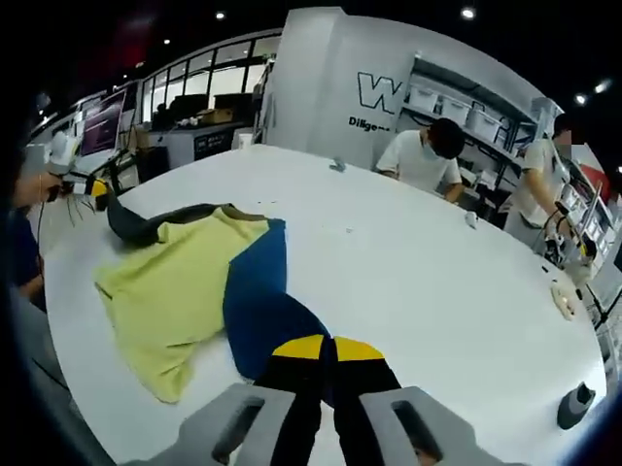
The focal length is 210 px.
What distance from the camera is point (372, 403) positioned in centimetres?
4.8

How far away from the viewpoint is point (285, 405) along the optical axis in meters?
0.05

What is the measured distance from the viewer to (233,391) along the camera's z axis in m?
0.05

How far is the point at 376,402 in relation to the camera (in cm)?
4.8

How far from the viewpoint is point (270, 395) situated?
5.3 centimetres

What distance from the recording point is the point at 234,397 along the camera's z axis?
4.8 cm

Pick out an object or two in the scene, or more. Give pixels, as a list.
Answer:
- grey sleeve (147, 225)
- white table (428, 282)
- blue sleeve (260, 306)

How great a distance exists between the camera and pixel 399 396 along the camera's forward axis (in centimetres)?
4.8

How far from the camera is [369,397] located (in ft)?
0.17
